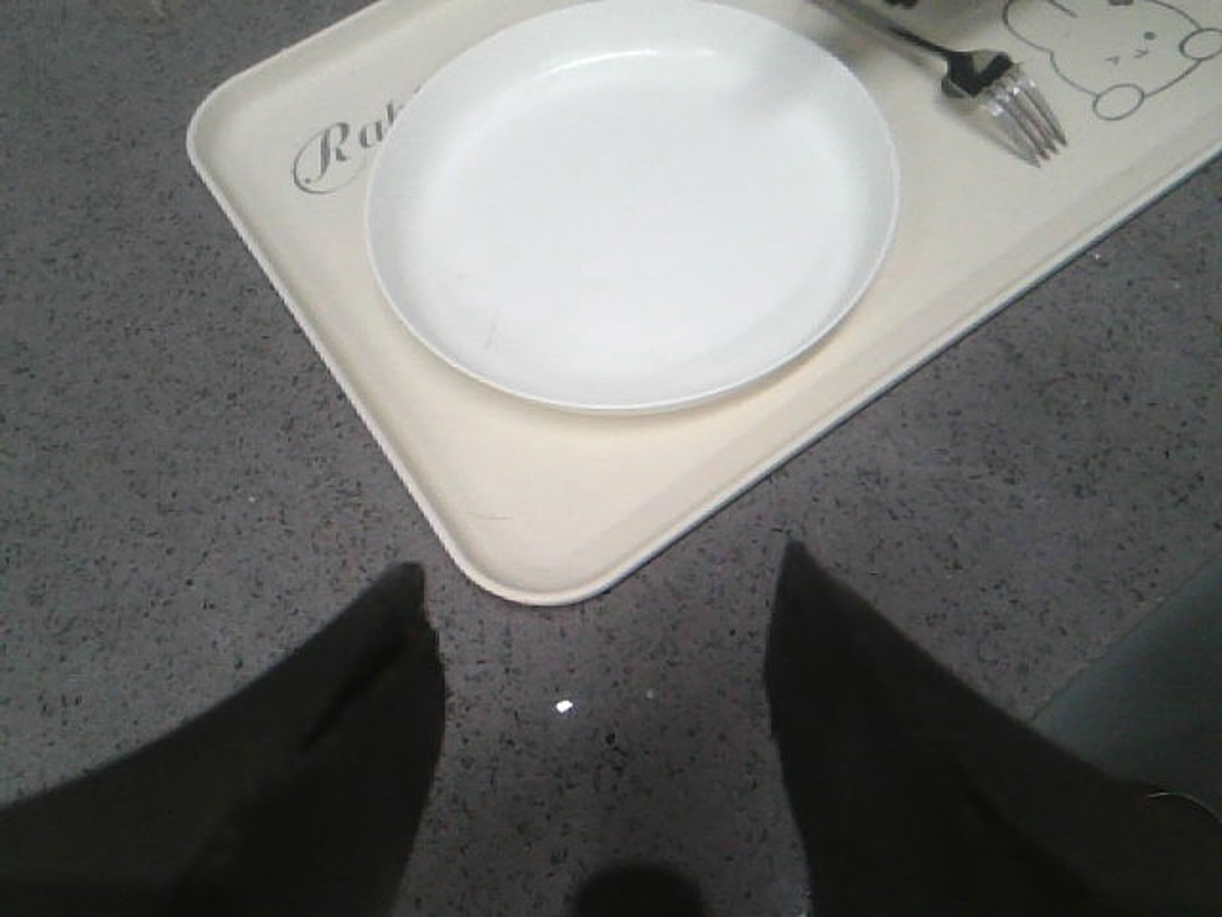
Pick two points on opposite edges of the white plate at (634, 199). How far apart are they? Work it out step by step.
Real size ≈ 18.1 cm
Edge pixels: (367, 205), (896, 205)
Size in pixels = 896 - 367 = 529 px
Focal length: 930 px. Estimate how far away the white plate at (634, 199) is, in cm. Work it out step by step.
Distance = focal length * real size / size in pixels = 930 * 18.1 / 529 = 31.8 cm
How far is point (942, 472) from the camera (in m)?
0.28
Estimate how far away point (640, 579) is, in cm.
27.4
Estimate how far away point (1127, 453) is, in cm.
27.8
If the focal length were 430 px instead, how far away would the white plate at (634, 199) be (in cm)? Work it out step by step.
Distance = focal length * real size / size in pixels = 430 * 18.1 / 529 = 14.7 cm
